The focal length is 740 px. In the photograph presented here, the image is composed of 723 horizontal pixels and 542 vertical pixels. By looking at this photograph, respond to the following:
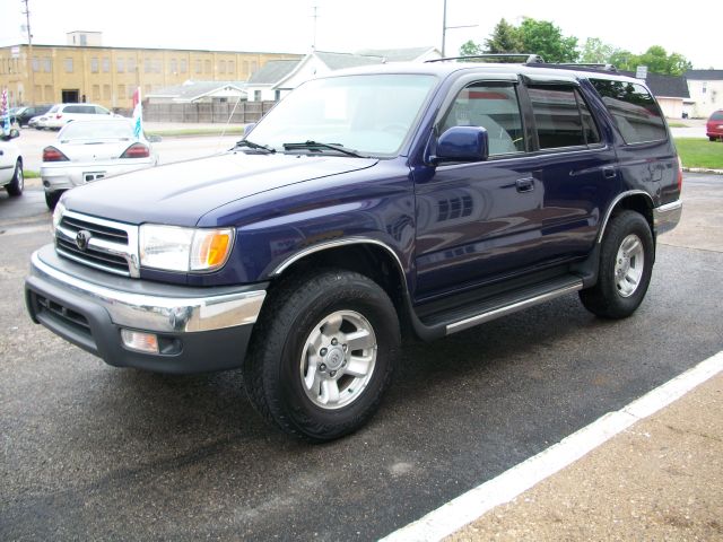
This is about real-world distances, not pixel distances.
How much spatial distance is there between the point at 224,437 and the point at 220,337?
787 millimetres

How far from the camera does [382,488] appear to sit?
3314 mm

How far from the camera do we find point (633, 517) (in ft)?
9.93

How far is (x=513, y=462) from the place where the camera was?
11.6 feet

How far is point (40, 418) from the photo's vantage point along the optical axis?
404 centimetres

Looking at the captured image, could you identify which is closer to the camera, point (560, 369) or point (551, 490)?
point (551, 490)

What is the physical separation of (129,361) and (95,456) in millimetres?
609

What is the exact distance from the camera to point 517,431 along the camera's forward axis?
388 centimetres

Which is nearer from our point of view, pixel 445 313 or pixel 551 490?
pixel 551 490

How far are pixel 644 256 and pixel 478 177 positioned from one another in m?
2.24

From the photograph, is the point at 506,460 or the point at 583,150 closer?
the point at 506,460

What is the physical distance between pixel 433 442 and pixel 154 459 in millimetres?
1388

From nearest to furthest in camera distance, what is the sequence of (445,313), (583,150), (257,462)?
(257,462) → (445,313) → (583,150)

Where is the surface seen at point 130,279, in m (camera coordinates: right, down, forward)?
(-1.09, 0.04, 3.48)

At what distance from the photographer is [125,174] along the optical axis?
14.2 ft

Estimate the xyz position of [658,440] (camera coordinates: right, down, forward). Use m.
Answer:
(1.48, 0.85, 3.69)

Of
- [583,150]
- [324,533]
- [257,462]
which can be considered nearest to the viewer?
[324,533]

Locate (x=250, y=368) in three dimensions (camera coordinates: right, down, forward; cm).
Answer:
(-53, 47, 352)

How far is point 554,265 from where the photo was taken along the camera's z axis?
203 inches

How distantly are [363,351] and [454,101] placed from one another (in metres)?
1.62

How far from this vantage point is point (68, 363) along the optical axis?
4867 millimetres

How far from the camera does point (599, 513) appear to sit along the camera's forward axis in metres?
3.06

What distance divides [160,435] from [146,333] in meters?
0.81
